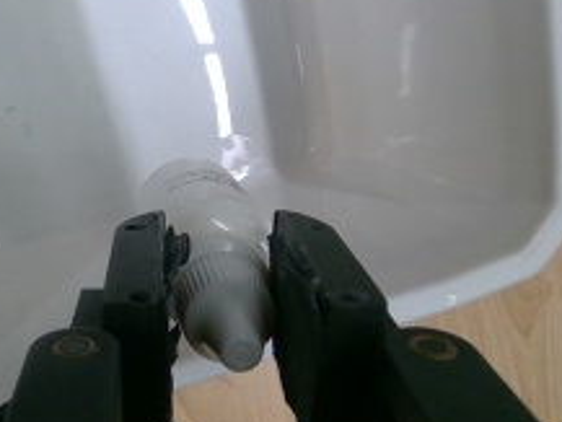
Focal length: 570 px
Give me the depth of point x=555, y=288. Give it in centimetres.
31.8

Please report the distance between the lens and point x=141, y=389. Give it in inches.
3.1

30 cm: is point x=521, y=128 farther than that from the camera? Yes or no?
no

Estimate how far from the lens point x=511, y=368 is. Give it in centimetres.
32.1

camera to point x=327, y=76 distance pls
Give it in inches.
9.6

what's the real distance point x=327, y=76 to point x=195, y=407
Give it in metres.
0.164

